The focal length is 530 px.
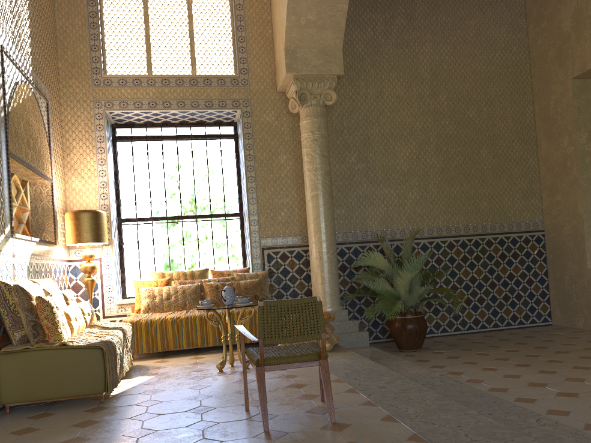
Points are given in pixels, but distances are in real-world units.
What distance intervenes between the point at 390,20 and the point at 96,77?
6.69 m

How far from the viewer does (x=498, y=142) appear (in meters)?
12.8

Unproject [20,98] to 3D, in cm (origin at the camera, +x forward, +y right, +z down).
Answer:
(823, -419, -187)

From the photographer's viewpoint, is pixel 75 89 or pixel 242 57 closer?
pixel 75 89

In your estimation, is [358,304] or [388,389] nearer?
[388,389]

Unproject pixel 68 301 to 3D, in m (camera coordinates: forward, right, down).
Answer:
(8.08, -3.47, 1.22)

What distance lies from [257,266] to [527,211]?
666 cm

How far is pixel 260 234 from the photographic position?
37.8ft

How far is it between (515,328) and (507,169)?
12.4ft

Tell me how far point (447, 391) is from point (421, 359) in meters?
3.10

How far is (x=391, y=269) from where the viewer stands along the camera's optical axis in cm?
1028

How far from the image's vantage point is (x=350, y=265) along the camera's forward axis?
38.9ft

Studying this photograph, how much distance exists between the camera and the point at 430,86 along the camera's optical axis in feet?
41.5

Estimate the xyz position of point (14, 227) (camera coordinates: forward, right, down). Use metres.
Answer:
(8.26, -4.35, 0.09)

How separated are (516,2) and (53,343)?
42.0 ft

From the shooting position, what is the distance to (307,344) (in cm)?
568

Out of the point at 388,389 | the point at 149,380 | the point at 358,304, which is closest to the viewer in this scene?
the point at 388,389

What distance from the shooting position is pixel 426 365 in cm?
902

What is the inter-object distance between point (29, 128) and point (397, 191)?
7.56m

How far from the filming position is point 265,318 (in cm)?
497

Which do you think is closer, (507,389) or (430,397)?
(430,397)

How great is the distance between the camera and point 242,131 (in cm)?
1166

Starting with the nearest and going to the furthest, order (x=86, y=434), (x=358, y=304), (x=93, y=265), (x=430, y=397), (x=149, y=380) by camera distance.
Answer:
(x=86, y=434) < (x=430, y=397) < (x=149, y=380) < (x=93, y=265) < (x=358, y=304)
